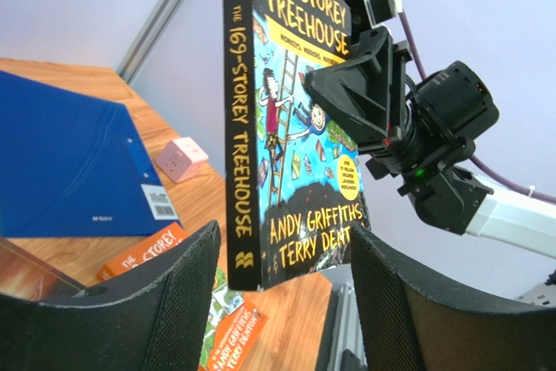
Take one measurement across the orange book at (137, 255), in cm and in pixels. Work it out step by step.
Actual size ≈ 13.2 cm
Edges: (98, 278), (183, 229)
Apparent size = √((183 − 98)² + (278 − 229)²) = 98 px
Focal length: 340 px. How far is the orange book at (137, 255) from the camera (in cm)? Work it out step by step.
Distance from the camera = focal length × actual size / apparent size = 340 × 13.2 / 98 = 45.8 cm
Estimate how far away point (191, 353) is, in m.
0.090
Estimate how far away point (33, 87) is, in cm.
52.3
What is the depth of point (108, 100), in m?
0.651
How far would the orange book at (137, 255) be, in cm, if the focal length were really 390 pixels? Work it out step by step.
Distance from the camera = focal length × actual size / apparent size = 390 × 13.2 / 98 = 52.5 cm
